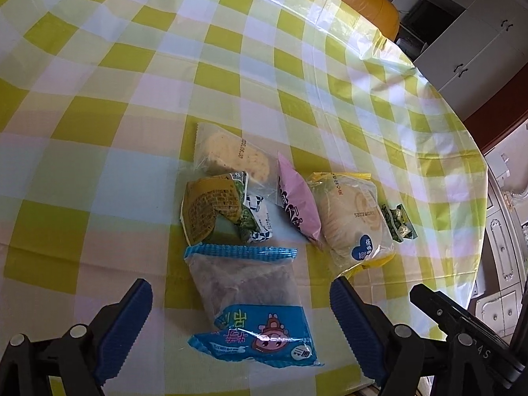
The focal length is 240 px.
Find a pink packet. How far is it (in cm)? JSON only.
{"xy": [296, 196], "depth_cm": 19.6}
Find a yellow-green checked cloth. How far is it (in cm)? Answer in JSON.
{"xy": [74, 73], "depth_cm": 17.4}
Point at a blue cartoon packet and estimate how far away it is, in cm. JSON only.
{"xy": [248, 289], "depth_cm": 12.4}
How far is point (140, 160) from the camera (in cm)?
17.2
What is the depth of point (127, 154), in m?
0.168
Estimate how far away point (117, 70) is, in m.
0.200
